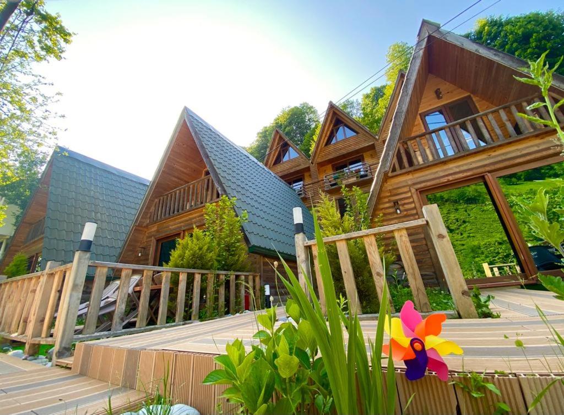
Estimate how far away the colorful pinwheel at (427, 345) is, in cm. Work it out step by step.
Opposite edges: (382, 350), (463, 350)
True size ≈ 21.5 cm
Size in the image = 463 − 382 = 81 px
Focal length ≈ 230 px
Depth = focal length × true size / size in the image = 230 × 21.5 / 81 = 61.0 cm
